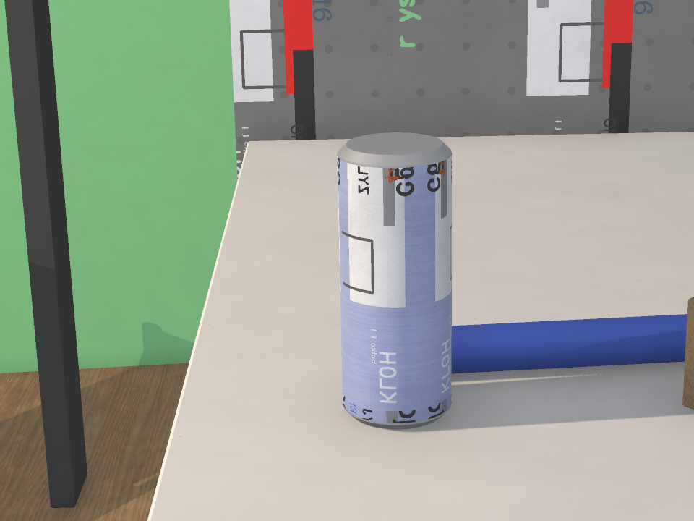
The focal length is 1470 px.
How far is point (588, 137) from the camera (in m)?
1.266
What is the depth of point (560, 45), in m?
1.256
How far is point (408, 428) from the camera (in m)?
0.701
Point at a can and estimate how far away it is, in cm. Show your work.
Position in the image: (395, 278)
Opposite edges: (394, 132), (394, 428)
Span in the image = 428 - 132 = 296 px
Real span: about 13.9 cm
Depth = focal length * real span / span in the image = 1470 * 13.9 / 296 = 69.0 cm
